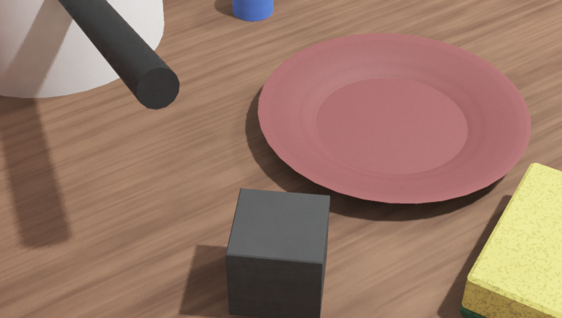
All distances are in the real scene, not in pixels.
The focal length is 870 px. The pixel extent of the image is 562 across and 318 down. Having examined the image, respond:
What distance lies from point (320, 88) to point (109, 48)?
18.7cm

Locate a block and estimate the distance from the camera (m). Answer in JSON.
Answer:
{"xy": [278, 254], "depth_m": 0.429}

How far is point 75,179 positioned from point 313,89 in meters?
0.169

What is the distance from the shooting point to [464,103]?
0.587m

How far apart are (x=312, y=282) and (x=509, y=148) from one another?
177 millimetres

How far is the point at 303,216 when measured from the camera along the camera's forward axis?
0.449 metres

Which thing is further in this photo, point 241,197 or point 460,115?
point 460,115

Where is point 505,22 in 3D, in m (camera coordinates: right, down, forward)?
(0.172, -0.105, 0.672)

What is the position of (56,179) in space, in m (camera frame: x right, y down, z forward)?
(-0.139, 0.012, 0.540)

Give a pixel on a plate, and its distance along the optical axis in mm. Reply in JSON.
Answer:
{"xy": [394, 118], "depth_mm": 578}

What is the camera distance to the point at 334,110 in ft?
1.917

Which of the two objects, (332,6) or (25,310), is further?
(332,6)

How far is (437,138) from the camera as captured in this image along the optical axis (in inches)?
22.14

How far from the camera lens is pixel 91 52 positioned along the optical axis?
58.9 centimetres

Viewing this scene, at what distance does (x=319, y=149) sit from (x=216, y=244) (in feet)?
0.315

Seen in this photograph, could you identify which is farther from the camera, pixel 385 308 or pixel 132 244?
pixel 132 244

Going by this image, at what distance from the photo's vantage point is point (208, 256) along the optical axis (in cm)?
49.3

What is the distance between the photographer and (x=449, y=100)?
0.592 meters

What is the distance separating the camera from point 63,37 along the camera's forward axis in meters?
0.572
